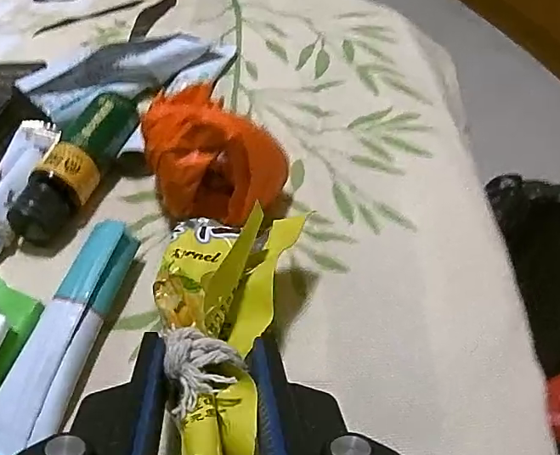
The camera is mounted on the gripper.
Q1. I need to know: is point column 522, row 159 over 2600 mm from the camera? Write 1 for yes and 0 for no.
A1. 0

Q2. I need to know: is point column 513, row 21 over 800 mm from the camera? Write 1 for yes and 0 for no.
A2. 1

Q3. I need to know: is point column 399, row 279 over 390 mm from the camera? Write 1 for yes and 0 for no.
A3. 0

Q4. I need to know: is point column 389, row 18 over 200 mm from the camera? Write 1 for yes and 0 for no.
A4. 1

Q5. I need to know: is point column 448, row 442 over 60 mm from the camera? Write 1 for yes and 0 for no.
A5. 1

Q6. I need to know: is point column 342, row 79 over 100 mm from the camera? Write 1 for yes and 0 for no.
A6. 1

